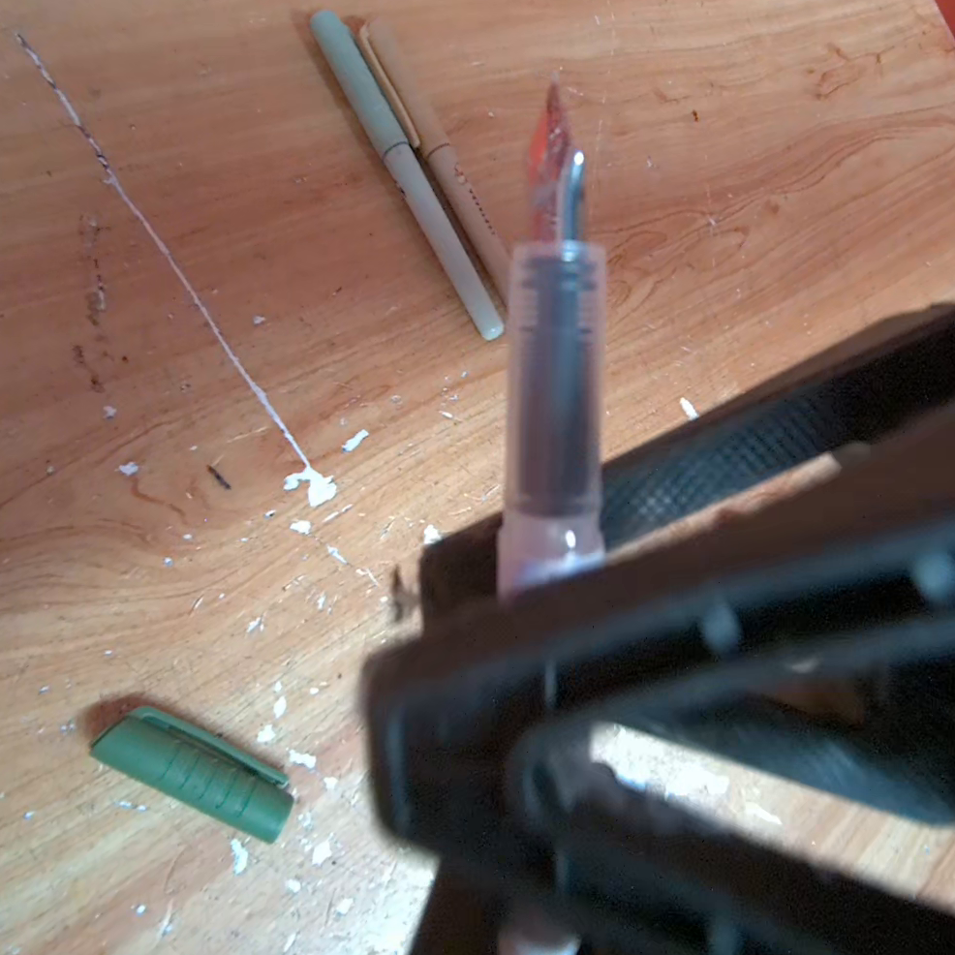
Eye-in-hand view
Q1. If the box drawn around the dark green cap at <192, 773> is expanded until it covers the light green pen at <408, 172> too, which vertical edge of the box stays where it was, the right or left one?
A. left B. right
A1. A. left

Q2. As the camera sees it, on which side, left or right, is the light green pen at <408, 172> free to be touched without a sideways swipe also catching the dark green cap at <192, 773>?
A. left B. right
A2. B. right

Q3. If a gradient fades the image to black at its top edge, which of the pink pen at <555, 395> or the dark green cap at <192, 773> would be dimmed more?
A. the dark green cap B. the pink pen
A3. B. the pink pen

Q4. If a level laser beam moves upward across the image from its bottom, which of the light green pen at <408, 172> or the pink pen at <555, 395> does it cross first?
A. the pink pen B. the light green pen
A4. A. the pink pen

Q5. With one ping from a sonar on the camera, would it pick up the echo off the pink pen at <555, 395> before the one off the dark green cap at <192, 773>?
A. no B. yes
A5. B. yes

